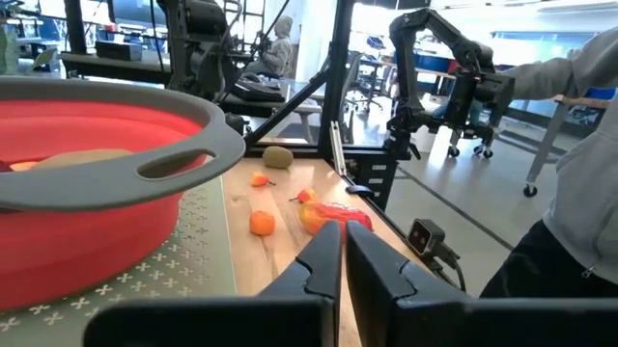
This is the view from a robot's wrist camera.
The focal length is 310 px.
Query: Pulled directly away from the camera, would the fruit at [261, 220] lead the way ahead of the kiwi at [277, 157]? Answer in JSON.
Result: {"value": "no"}
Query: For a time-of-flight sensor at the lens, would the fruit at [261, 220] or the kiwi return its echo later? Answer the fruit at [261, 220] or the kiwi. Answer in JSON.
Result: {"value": "the kiwi"}
